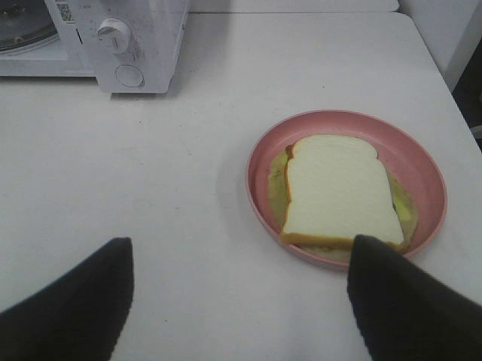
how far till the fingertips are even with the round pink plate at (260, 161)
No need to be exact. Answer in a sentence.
Projected onto the approach axis, the distance from the fingertips to the round pink plate at (260, 161) comes to 31 cm.
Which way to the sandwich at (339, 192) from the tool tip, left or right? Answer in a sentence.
For alignment with the sandwich at (339, 192), the direction of travel is right.
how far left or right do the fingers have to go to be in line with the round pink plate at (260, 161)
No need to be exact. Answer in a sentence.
Measured sideways from the fingers, the position of the round pink plate at (260, 161) is 3 cm to the right.
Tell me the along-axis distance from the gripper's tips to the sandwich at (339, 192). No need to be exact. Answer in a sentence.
In the pointing direction, the distance still to close between the jaws and the sandwich at (339, 192) is 23 cm.
